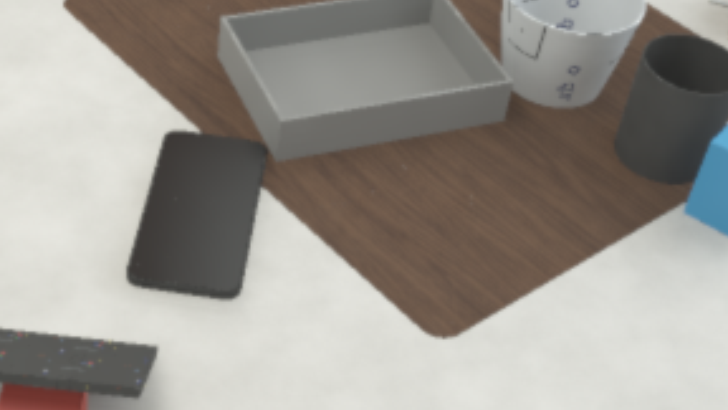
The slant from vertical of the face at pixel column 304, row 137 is 0 deg.
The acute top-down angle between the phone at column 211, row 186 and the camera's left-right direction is 86 deg.
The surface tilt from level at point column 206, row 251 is 0 deg.
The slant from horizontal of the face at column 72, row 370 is 34 deg.
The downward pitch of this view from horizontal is 41 deg.
